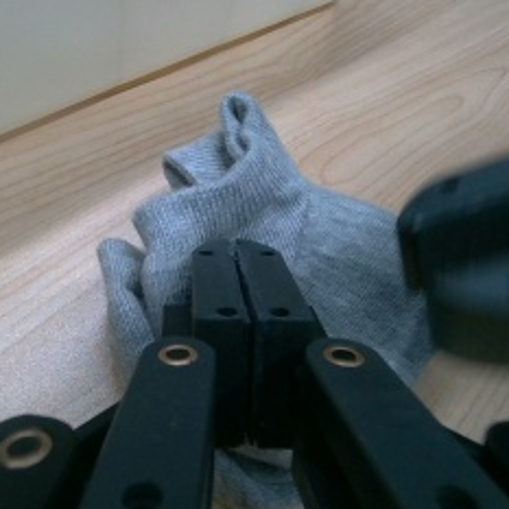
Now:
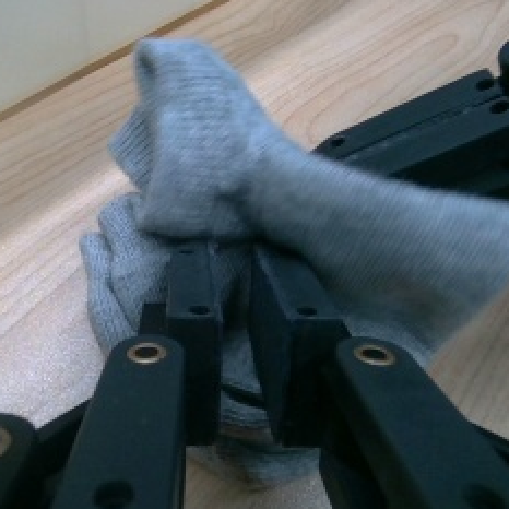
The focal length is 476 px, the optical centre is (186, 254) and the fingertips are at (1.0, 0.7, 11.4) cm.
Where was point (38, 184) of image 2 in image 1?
[62, 196]
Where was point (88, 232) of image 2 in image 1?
[110, 238]
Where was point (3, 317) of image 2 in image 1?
[22, 321]
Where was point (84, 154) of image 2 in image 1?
[108, 171]
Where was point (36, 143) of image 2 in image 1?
[63, 155]
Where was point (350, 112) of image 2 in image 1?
[361, 159]
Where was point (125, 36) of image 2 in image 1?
[158, 61]
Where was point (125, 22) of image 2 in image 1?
[160, 49]
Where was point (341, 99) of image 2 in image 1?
[354, 146]
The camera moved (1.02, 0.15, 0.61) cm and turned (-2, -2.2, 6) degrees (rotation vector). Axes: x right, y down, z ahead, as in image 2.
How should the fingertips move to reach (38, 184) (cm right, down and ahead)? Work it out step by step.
Same point in image 1: (62, 196)
Lens distortion: small
Corrected for the turn = (62, 196) rotated by (2, 2.2, -6) degrees = (75, 192)
Parallax in x = 75 − 38 = 37 px
Pixels from centre = 75 − 186 = -111 px
Depth = (focal length × move right − pixels from centre × move ahead) / parallax = (476 × 1.02 − (-111) × 0.61) / 37 = (485.52 − (-67.71)) / 37 = 553.23 / 37 = 15.0 cm
Right of the camera = (x − centre x) × depth / focal length = (38 − 186) × 15.0 / 476 = -4.7 cm
Down from the camera = (y − centre y) × depth / focal length = (184 − 254) × 15.0 / 476 = -2.2 cm
From the fingertips = (right, down, depth) − fingertips = (-4.7, -2.2, 15.0) − (1.0, 0.7, 11.4) = (-5.7, -2.9, 3.6) cm
Between the fingers? no
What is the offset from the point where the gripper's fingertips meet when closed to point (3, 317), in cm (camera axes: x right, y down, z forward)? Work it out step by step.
Same point in image 1: (22, 321)
Lens distortion: small
Corrected for the turn = (22, 321) rotated by (2, 2.2, -6) degrees = (50, 319)
Parallax in x = 50 − 3 = 47 px
Pixels from centre = 50 − 186 = -136 px
Depth = (focal length × move right − pixels from centre × move ahead) / parallax = (476 × 1.02 − (-136) × 0.61) / 47 = (485.52 − (-82.96)) / 47 = 568.48 / 47 = 12.1 cm
Right of the camera = (x − centre x) × depth / focal length = (3 − 186) × 12.1 / 476 = -4.7 cm
Down from the camera = (y − centre y) × depth / focal length = (317 − 254) × 12.1 / 476 = 1.6 cm
From the fingertips = (right, down, depth) − fingertips = (-4.7, 1.6, 12.1) − (1.0, 0.7, 11.4) = (-5.7, 0.9, 0.7) cm
Between the fingers? no
